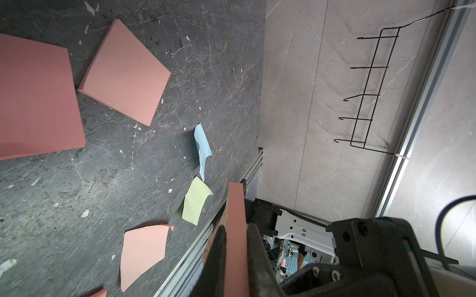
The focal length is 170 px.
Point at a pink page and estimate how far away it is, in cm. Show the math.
Pixel: (126, 77)
Edge pixels: (113, 108), (144, 46)
Size in pixels = √((144 - 113)² + (108 - 46)²) = 69 px
Real size ≈ 7.6 cm
Depth = focal length × real size / size in pixels = 170 × 7.6 / 69 = 18.7 cm
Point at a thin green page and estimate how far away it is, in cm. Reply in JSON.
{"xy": [197, 194], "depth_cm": 33.8}
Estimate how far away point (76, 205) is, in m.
0.158
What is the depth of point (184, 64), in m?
0.254
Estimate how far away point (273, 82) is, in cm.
65.5
